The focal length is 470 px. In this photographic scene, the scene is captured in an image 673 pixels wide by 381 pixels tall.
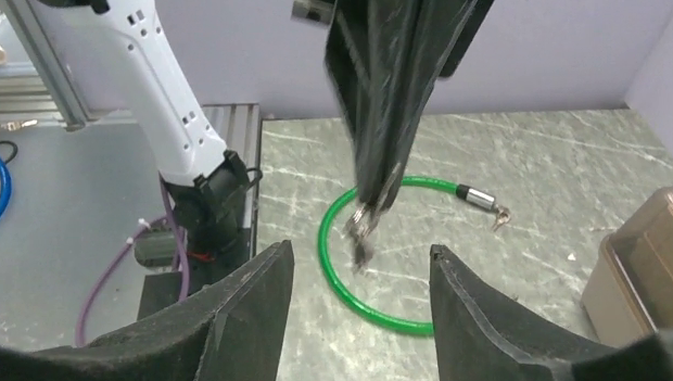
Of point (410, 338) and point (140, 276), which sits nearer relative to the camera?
point (410, 338)

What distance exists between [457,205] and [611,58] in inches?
17.28

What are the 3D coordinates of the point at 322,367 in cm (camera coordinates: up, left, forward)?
(-20.1, 1.5, 53.4)

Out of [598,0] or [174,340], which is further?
[598,0]

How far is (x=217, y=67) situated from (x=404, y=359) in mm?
547

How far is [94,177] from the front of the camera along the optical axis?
2.398 ft

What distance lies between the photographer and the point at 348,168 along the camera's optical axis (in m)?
0.75

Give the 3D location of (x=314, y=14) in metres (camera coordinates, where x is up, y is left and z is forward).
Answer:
(0.075, 0.009, 0.203)

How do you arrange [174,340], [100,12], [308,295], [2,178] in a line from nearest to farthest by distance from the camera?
[174,340] < [100,12] < [308,295] < [2,178]

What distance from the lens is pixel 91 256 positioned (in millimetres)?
635

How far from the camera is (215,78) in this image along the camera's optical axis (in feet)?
2.66

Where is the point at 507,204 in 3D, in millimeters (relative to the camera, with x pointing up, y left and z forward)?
(-21, -261, 697)

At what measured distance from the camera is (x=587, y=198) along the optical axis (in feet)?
2.31

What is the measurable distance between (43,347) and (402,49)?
1.876 ft

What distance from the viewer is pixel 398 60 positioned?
157 millimetres

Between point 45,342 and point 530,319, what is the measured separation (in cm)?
61.4

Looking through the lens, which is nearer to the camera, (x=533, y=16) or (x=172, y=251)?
(x=172, y=251)

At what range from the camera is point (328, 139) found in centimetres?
79.9

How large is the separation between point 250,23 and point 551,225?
550mm

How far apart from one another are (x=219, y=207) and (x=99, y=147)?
1.140 ft

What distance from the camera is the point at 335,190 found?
2.352 feet

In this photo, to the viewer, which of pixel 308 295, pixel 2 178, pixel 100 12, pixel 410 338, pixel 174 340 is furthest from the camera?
pixel 2 178

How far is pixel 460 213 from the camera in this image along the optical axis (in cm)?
68.6
